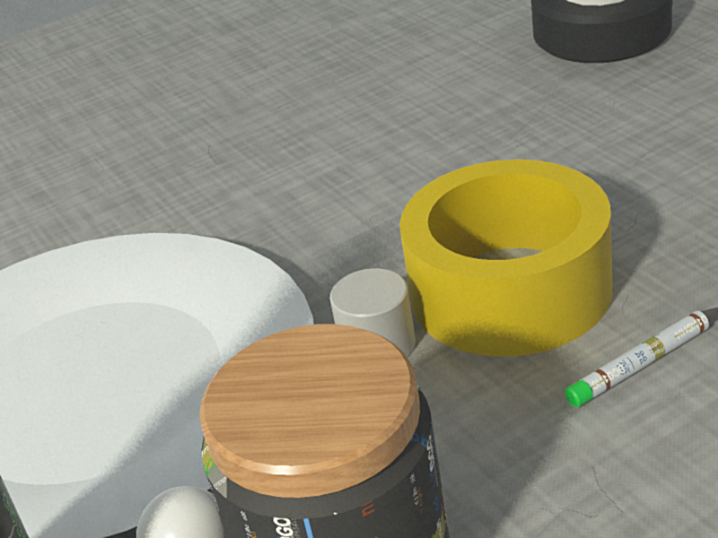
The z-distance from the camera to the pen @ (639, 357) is 55.4 cm.
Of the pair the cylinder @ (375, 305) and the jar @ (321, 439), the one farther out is the cylinder.
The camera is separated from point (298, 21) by 93.4 cm.
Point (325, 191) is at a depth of 72.7 cm.
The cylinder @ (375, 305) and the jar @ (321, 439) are 17.3 cm apart.
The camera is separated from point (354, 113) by 80.1 cm.
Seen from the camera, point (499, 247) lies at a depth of 65.2 cm.
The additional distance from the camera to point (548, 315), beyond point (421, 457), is 14.8 cm.
